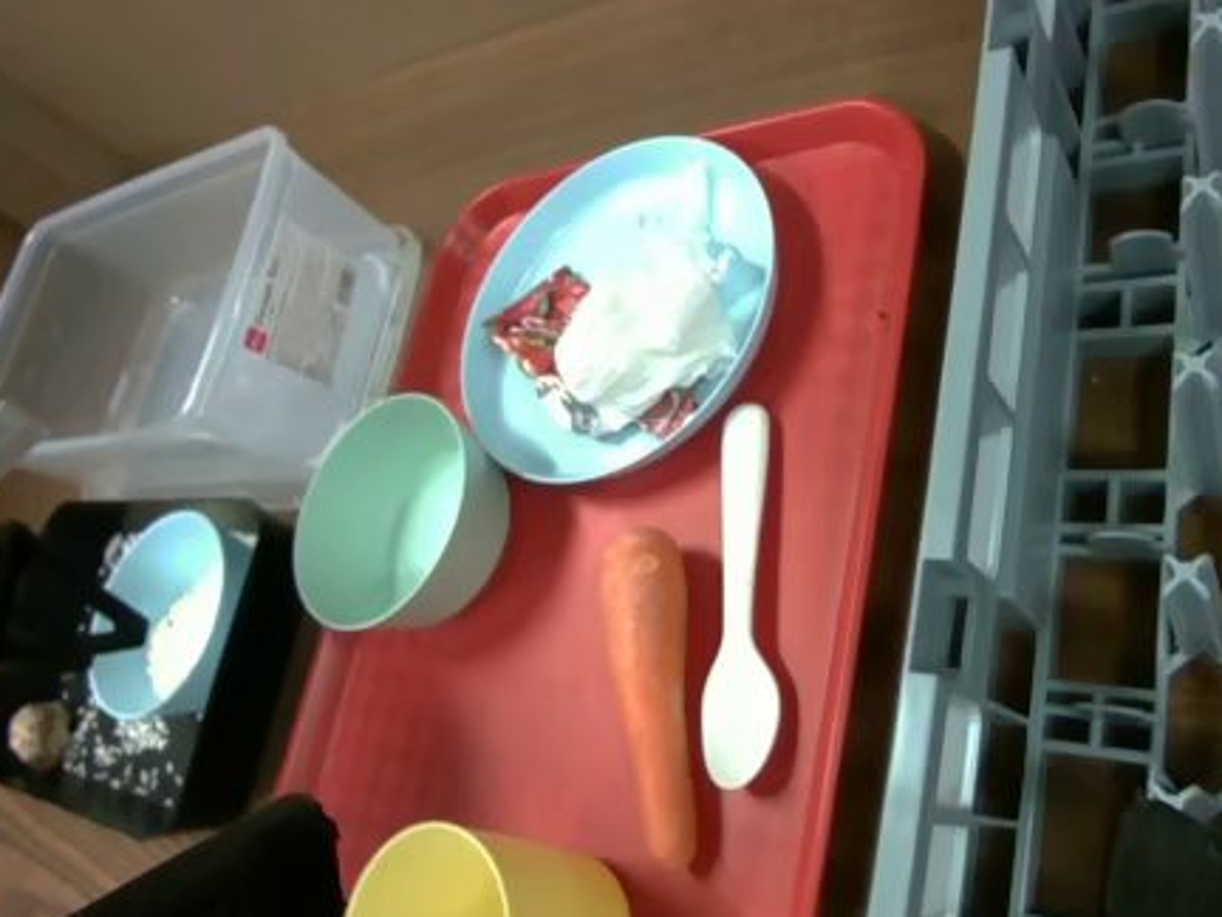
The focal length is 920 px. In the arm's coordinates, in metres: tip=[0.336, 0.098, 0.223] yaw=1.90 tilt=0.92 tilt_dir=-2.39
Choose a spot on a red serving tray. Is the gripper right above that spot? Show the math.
Red serving tray: pixel (456, 723)
Spot straight below the gripper: (1074, 862)
Gap right in the image ≈ -0.269 m
Gap up in the image ≈ 0.061 m
Image right, in the arm's axes = (cos(yaw), sin(yaw)) = (cos(1.90), sin(1.90)) = (-0.323, 0.946)
Image up, in the arm's axes = (-sin(yaw), cos(yaw)) = (-0.946, -0.323)
Move = gap right · image right + gap up · image up = -0.269 · (-0.323, 0.946) + 0.061 · (-0.946, -0.323) = (0.029, -0.274) m
Goal = tip + move = (0.336, 0.098) + (0.029, -0.274) = (0.365, -0.176) m
Distance to move = √(0.029² + (-0.274)²) = 0.276 m
Lined up (within 0.02 m)? 0.276 ≥ 0.02, so no
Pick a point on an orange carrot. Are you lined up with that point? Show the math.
Orange carrot: pixel (646, 573)
Spot straight below the gripper: (1074, 862)
Gap right in the image ≈ -0.142 m
Gap up in the image ≈ 0.107 m
Image right, in the arm's axes = (cos(yaw), sin(yaw)) = (cos(1.90), sin(1.90)) = (-0.323, 0.946)
Image up, in the arm's axes = (-sin(yaw), cos(yaw)) = (-0.946, -0.323)
Move = gap right · image right + gap up · image up = -0.142 · (-0.323, 0.946) + 0.107 · (-0.946, -0.323) = (-0.055, -0.169) m
Goal = tip + move = (0.336, 0.098) + (-0.055, -0.169) = (0.281, -0.071) m
Distance to move = √((-0.055)² + (-0.169)²) = 0.178 m
Lined up (within 0.02 m)? 0.178 ≥ 0.02, so no
